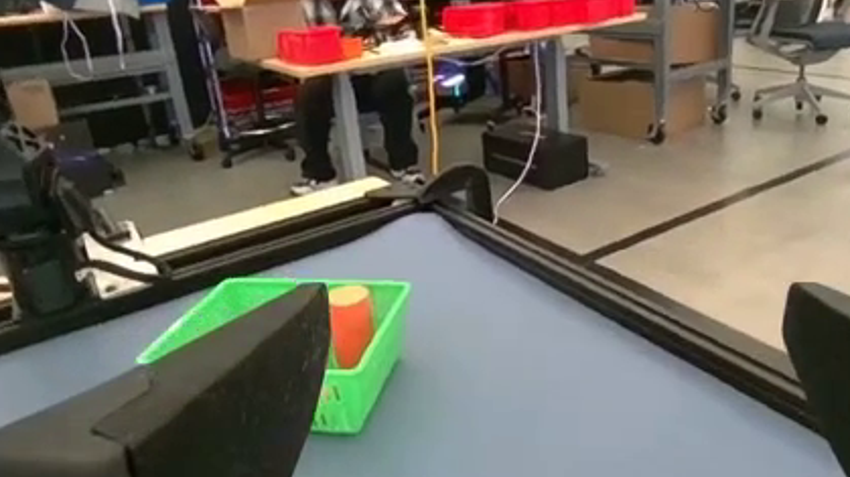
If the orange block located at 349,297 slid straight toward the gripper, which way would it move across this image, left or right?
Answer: right
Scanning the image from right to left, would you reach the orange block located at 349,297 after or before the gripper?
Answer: after
